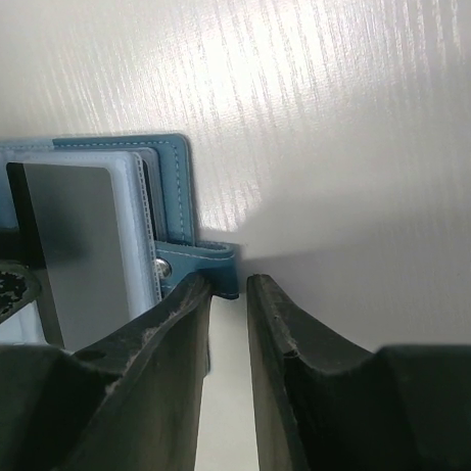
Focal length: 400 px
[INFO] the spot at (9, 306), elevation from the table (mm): 34
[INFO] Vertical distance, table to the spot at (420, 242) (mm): 0
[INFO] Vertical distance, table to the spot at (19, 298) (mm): 29
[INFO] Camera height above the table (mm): 132
